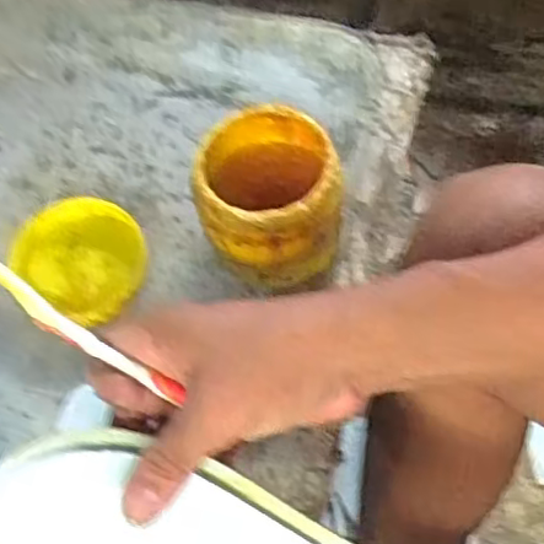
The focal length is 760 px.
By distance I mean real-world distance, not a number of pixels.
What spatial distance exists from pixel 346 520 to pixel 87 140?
1.748 feet

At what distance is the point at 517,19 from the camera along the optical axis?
4.063ft

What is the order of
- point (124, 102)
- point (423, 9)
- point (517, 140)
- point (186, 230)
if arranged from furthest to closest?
point (423, 9)
point (517, 140)
point (124, 102)
point (186, 230)

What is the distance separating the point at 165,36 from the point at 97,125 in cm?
10.1

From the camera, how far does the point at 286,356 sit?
0.332 m

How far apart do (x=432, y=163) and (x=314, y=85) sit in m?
0.558

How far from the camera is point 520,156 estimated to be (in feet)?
3.781

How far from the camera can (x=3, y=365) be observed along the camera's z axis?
0.529m

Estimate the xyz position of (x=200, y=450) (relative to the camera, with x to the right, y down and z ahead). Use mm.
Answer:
(-32, 79, 336)

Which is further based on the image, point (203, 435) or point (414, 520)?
point (414, 520)

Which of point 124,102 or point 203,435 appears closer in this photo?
point 203,435

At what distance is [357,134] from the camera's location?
59.5 centimetres

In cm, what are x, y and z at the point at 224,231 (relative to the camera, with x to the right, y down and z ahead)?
(-2.9, -2.5, 48.2)

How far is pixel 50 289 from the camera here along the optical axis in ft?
1.798

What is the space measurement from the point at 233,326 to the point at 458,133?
2.923 feet

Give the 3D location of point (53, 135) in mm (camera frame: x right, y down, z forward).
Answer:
(-169, -104, 620)

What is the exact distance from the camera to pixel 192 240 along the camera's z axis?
56.9cm

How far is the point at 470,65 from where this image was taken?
1196mm

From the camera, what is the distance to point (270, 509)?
35.7 centimetres

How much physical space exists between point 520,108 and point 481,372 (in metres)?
0.912

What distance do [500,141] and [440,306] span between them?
0.887 metres

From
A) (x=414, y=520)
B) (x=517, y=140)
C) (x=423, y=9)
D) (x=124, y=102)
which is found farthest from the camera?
(x=423, y=9)

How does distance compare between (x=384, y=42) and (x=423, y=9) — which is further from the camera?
(x=423, y=9)
